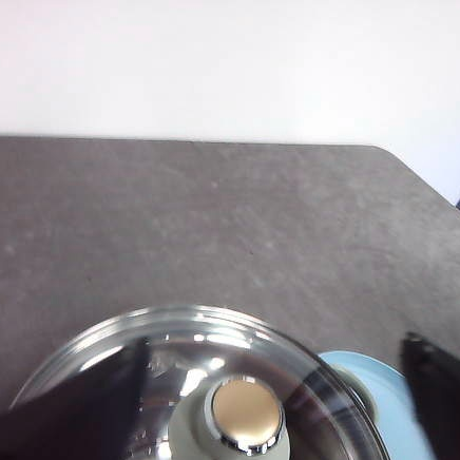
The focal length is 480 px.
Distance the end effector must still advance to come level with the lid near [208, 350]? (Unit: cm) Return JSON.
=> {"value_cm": 21.0}
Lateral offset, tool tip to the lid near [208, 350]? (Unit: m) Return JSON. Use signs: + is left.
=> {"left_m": 0.055}
